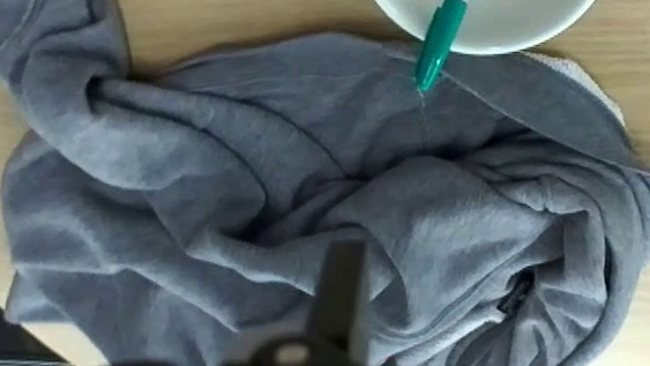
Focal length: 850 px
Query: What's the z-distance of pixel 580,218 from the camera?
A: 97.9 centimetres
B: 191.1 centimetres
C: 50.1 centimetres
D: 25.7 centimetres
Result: C
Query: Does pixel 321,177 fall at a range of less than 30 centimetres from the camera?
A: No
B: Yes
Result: A
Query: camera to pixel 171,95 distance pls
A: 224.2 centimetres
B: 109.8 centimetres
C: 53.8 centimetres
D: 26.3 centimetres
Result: C
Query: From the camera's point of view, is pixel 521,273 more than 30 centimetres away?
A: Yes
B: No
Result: A
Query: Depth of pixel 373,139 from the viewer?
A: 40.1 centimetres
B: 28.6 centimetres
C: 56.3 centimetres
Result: C
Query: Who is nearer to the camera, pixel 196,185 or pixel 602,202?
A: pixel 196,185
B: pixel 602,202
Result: B
